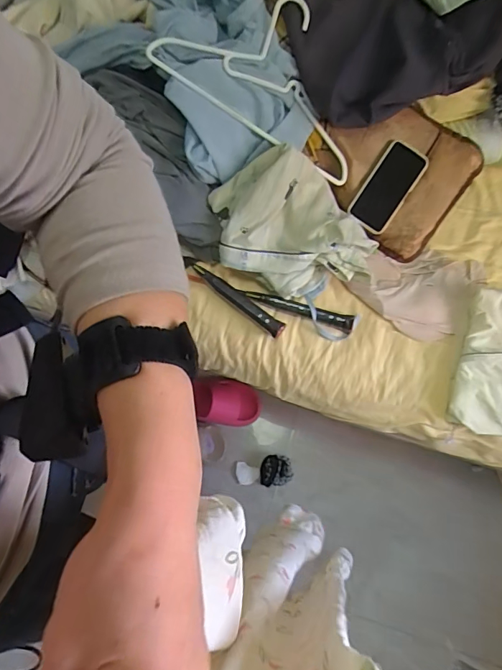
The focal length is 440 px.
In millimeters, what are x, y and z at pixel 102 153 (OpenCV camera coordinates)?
(-86, -105, 254)

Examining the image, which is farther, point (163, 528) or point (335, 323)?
point (335, 323)

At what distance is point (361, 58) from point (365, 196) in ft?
0.756

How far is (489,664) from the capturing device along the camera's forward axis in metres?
1.052

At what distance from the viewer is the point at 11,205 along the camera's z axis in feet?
0.793

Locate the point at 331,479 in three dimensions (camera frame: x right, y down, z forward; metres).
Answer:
(0.215, 0.384, 1.168)

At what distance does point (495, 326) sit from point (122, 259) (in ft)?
2.399

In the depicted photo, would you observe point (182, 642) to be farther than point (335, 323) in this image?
No

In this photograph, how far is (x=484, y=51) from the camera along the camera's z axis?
2.630 feet

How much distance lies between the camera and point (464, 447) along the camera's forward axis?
0.796 metres

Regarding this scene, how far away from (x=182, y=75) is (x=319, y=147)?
271mm

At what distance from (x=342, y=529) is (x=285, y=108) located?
99.3 cm

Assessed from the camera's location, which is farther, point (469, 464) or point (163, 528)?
point (469, 464)

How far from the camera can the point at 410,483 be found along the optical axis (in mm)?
1178

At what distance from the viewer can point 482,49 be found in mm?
800

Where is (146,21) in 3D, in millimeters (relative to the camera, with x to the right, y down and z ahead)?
(-193, -580, 813)

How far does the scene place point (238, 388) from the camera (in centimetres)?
117.5

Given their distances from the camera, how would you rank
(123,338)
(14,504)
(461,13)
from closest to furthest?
1. (123,338)
2. (14,504)
3. (461,13)

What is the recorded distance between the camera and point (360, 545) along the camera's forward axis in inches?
44.42

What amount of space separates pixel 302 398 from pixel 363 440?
434mm

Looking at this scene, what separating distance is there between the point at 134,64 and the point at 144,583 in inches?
32.88

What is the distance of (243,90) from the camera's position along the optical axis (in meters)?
0.750

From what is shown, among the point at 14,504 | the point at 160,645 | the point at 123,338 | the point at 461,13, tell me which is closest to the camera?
the point at 160,645
